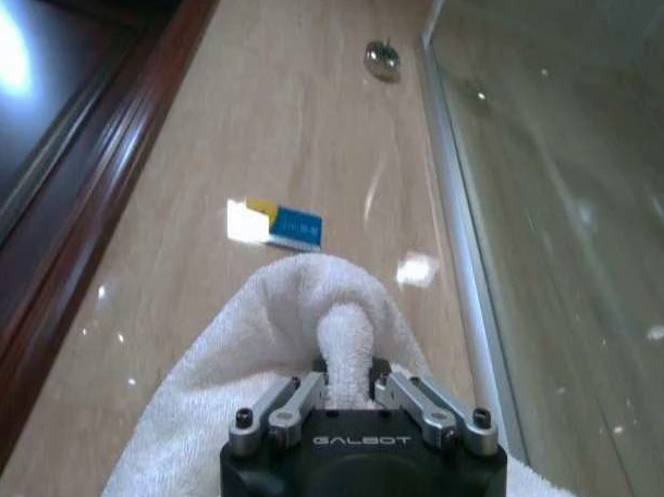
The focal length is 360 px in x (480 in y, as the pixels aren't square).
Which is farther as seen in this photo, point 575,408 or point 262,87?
point 262,87

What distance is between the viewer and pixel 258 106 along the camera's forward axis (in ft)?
2.30

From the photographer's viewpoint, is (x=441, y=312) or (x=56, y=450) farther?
(x=441, y=312)

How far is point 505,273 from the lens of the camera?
23.36 inches

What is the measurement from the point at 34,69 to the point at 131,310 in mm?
594

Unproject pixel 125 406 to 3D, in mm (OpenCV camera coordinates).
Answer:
(-229, 132, 391)

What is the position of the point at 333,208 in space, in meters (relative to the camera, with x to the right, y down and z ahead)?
(0.003, -0.053, 0.629)

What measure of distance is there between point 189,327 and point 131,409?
95mm

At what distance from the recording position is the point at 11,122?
668mm

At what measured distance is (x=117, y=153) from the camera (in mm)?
545

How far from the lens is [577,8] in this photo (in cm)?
120.9

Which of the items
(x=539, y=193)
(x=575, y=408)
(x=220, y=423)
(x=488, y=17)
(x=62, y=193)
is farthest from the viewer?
(x=488, y=17)

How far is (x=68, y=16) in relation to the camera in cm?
86.8

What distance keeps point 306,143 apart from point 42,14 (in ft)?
2.33

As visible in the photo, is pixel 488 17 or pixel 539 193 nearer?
pixel 539 193

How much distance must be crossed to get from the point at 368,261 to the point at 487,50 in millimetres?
828

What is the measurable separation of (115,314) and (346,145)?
0.46 metres

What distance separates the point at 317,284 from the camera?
23.6 cm

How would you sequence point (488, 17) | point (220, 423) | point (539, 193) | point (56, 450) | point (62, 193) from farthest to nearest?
point (488, 17) > point (539, 193) > point (62, 193) > point (56, 450) > point (220, 423)

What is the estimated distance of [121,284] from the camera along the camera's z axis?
460 millimetres

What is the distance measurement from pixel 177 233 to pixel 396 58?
0.63 meters

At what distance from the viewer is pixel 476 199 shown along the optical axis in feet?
2.25

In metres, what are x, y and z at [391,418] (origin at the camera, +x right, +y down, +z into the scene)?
(0.025, 0.054, 0.149)
